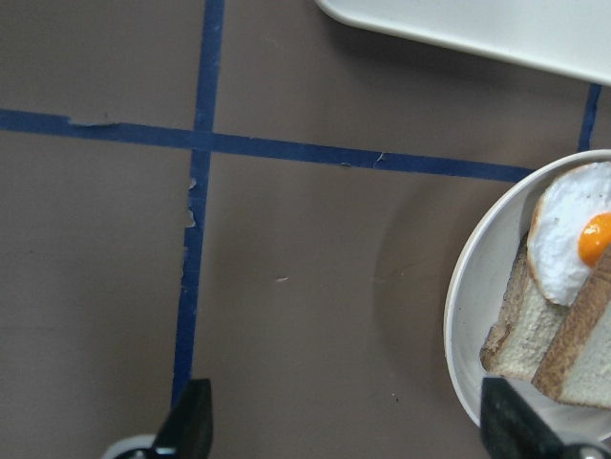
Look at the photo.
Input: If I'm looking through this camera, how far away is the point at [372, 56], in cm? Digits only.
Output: 23.6
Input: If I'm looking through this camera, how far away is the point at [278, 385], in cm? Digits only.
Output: 25.9
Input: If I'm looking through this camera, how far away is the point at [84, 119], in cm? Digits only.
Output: 20.8
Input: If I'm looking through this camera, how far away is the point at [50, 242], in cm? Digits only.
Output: 21.4
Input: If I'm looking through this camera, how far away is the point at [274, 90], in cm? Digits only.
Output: 22.7
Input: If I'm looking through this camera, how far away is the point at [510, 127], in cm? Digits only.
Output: 26.4
